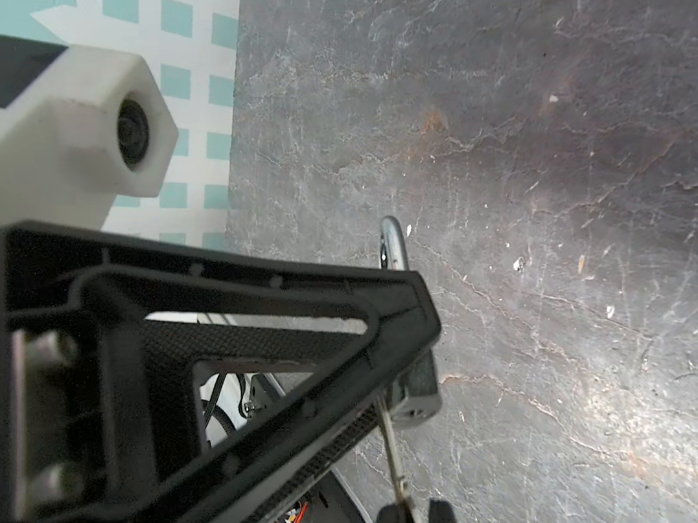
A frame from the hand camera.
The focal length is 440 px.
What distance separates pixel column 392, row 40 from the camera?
264 millimetres
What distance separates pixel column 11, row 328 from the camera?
79 millimetres
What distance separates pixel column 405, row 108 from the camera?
257 millimetres
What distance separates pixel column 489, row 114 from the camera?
206 millimetres
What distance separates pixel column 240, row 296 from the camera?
91 millimetres
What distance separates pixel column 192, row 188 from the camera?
582 millimetres
